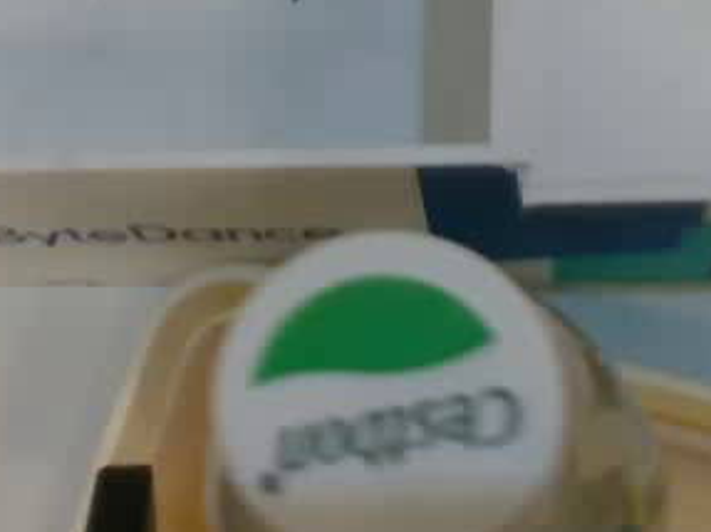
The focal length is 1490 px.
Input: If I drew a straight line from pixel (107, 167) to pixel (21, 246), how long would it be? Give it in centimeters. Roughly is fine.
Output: Looks like 6 centimeters.
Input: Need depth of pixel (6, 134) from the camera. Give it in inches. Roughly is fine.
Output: Close to 14 inches.
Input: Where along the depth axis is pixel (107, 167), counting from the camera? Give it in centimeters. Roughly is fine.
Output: It's roughly 26 centimeters from the lens.
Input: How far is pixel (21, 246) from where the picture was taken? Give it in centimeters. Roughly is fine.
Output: Approximately 31 centimeters.
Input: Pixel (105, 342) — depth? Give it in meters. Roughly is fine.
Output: Looks like 0.34 meters.
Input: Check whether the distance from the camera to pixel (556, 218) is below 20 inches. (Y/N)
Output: Y
